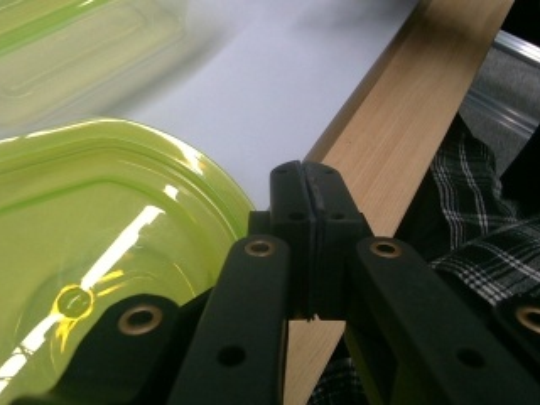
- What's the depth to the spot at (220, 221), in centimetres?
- That's 16.3 centimetres.
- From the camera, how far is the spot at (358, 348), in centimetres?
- Roughly 7.9 centimetres from the viewpoint.
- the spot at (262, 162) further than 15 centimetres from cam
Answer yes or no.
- Yes
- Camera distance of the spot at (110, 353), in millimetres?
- 55 millimetres.
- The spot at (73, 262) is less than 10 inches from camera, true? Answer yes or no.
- Yes
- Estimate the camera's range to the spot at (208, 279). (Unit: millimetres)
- 153 millimetres, roughly.
